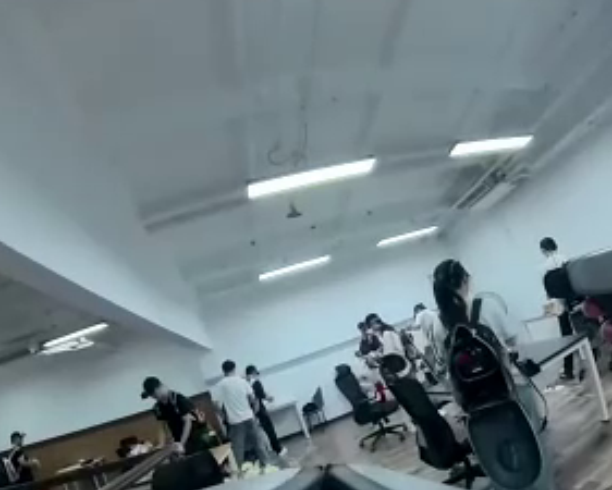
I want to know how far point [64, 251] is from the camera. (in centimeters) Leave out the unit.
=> 176.5
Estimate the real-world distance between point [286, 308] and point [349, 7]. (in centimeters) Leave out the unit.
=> 482.8
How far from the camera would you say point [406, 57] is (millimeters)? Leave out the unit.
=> 3125
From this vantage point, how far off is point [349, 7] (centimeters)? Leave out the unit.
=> 249.0
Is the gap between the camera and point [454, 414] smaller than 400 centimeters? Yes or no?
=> Yes
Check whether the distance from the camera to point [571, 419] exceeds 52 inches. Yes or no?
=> Yes
